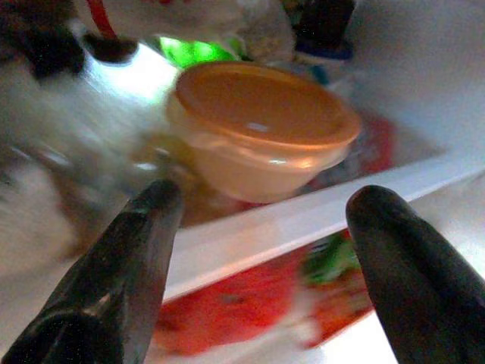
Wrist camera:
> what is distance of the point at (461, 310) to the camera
about 5.6 centimeters
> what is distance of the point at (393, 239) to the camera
about 7.5 centimeters
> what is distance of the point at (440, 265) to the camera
about 6.3 centimeters
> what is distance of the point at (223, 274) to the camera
about 16.5 centimeters
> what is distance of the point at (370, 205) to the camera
about 9.0 centimeters
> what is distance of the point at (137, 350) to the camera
about 6.5 centimeters
